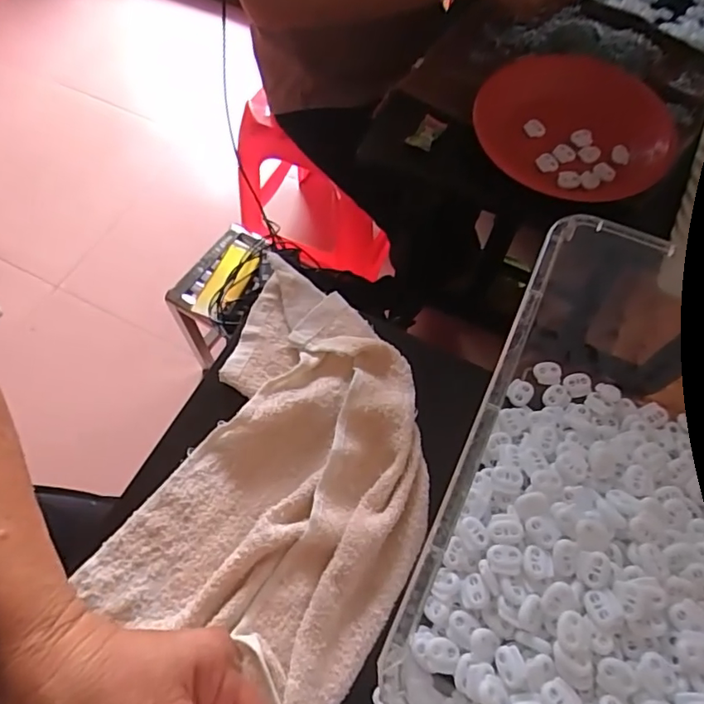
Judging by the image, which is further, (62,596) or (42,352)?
(42,352)

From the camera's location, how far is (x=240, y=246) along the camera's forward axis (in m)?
1.04

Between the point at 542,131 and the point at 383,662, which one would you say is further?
the point at 542,131

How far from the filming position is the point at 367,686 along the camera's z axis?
1.109 feet

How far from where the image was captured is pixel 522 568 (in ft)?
1.12

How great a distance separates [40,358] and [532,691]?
52.86 inches

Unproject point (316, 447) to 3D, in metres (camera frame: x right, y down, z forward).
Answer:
(-0.027, 0.072, 0.402)

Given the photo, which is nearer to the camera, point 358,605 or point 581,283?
point 358,605

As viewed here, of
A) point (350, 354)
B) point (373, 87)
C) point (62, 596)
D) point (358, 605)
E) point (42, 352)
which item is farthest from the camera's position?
point (42, 352)

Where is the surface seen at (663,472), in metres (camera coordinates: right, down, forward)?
(0.225, 0.087, 0.385)

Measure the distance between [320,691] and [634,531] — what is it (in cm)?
22.6

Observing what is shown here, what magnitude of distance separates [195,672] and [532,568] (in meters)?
0.21

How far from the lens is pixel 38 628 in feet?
0.77

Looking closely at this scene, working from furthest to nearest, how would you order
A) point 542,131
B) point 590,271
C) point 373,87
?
point 373,87, point 590,271, point 542,131

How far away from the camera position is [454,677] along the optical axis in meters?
0.33

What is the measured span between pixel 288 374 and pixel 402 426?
0.10 m

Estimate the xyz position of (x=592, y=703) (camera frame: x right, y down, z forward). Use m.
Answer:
(0.139, 0.203, 0.308)

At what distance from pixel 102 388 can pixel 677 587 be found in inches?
51.48

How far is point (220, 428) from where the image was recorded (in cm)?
40.5

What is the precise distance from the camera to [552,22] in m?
0.65

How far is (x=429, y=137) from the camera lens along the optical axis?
1.805 ft

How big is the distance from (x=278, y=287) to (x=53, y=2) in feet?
7.52

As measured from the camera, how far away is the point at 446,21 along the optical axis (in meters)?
0.68
